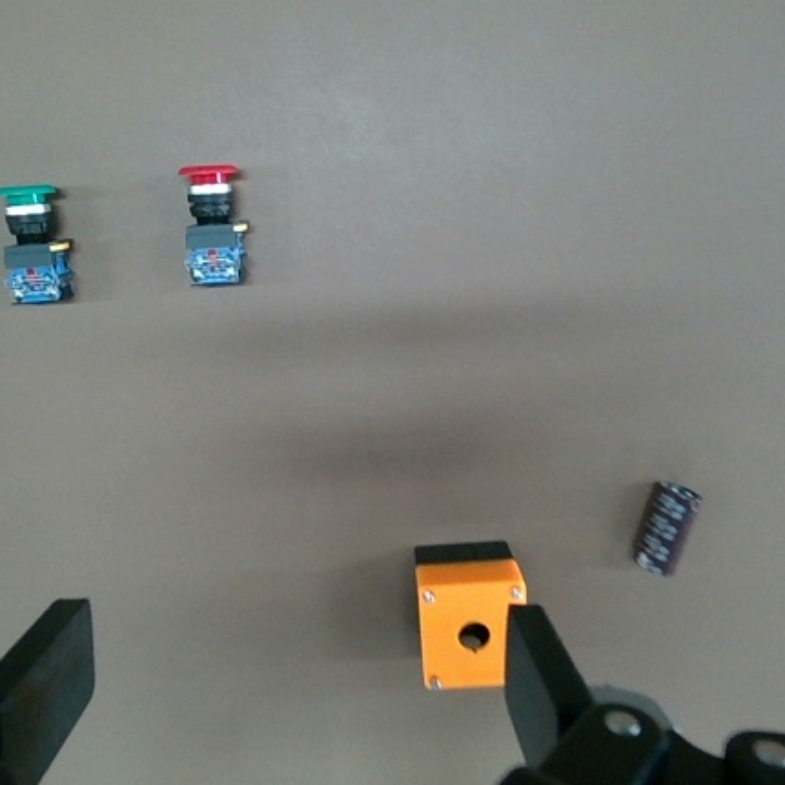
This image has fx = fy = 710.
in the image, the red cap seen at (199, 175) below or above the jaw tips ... above
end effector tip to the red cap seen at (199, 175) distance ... 35.7 cm
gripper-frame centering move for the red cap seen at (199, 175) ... left by 8.6 cm, then up by 14.8 cm
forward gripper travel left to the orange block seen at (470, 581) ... 30.0 cm
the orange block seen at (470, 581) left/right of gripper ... right
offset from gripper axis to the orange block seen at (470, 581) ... right by 9.4 cm, then down by 12.3 cm
